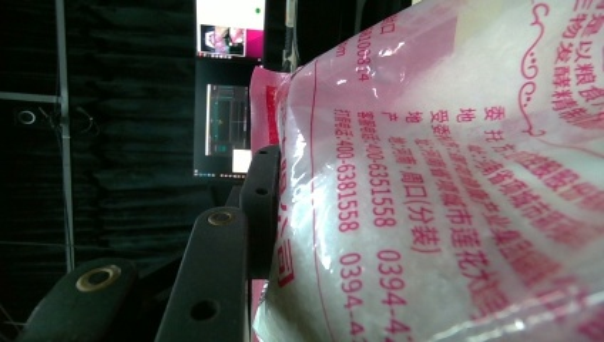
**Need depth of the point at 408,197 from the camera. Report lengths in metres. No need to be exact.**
0.08

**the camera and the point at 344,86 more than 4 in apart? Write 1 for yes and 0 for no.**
1

